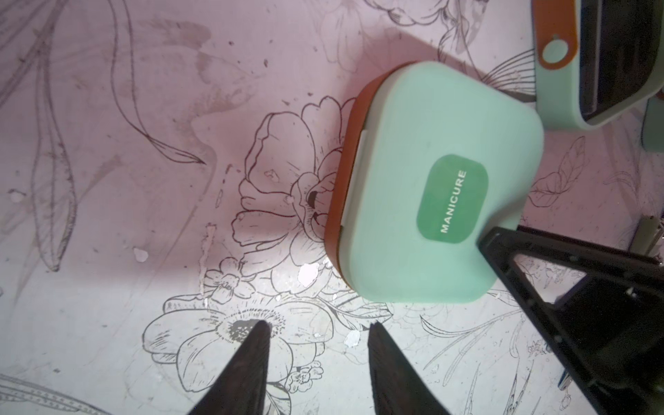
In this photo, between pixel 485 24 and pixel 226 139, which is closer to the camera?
pixel 226 139

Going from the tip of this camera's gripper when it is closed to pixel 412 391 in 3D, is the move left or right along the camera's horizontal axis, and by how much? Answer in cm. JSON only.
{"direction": "right", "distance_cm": 2.4}

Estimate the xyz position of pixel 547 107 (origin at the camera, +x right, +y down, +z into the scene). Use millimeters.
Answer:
(148, -59, 151)

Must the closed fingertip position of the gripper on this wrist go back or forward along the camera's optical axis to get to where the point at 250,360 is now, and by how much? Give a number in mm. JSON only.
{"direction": "back", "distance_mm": 23}

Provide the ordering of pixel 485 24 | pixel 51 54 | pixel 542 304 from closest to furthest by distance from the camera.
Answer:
1. pixel 51 54
2. pixel 542 304
3. pixel 485 24

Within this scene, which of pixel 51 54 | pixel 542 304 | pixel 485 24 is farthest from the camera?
pixel 485 24

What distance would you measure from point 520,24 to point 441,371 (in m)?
0.236

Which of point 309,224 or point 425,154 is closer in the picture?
point 425,154

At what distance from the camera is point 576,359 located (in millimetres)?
104

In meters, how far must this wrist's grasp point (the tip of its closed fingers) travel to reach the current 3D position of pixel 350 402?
0.110

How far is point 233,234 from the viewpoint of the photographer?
0.116 metres

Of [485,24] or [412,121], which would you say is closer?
[412,121]

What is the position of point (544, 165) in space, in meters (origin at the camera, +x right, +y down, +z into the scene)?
(0.168, -0.027, 0.174)

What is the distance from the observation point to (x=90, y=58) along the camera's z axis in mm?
86

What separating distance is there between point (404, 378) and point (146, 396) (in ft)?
0.444

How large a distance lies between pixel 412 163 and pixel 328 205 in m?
0.047

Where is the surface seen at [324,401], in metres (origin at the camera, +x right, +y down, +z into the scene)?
(0.003, 0.126, 0.158)

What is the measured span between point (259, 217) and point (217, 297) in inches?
1.77

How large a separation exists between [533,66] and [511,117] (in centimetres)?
6.9

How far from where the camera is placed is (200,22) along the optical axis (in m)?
0.094

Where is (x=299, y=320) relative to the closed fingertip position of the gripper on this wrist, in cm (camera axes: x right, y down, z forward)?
(-1.3, 1.5, 4.3)

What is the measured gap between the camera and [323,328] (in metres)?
0.144

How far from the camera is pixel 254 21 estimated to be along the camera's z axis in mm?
99

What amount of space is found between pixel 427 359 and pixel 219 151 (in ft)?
0.660

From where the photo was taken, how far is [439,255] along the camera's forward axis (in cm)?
12.3

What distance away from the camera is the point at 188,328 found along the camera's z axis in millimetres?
119

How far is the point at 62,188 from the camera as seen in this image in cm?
9.2
